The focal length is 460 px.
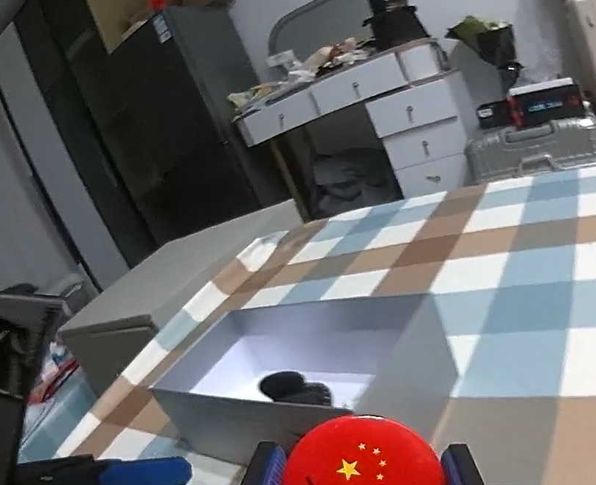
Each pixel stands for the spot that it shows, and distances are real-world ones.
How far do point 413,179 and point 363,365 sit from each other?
1605 mm

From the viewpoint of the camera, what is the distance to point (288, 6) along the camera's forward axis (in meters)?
2.157

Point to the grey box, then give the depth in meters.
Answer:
(353, 342), 0.294 meters

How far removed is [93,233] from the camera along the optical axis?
2.994 meters

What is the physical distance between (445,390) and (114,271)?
316.3 cm

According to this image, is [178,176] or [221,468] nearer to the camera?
[221,468]

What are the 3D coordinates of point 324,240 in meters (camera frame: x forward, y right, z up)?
(0.654, 0.037, 0.003)

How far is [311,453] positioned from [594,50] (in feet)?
5.357

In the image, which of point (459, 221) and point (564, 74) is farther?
point (564, 74)

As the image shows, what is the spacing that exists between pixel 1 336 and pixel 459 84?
1908 millimetres

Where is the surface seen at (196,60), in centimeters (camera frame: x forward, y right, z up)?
(203.8, -50.1, 88.4)

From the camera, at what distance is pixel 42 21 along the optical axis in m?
2.364

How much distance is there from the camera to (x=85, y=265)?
318.9cm

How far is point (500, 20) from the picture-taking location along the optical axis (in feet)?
5.677

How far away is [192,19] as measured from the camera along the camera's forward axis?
2.062 metres

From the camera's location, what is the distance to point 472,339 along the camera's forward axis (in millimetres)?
287

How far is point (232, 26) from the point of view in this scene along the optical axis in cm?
231.8
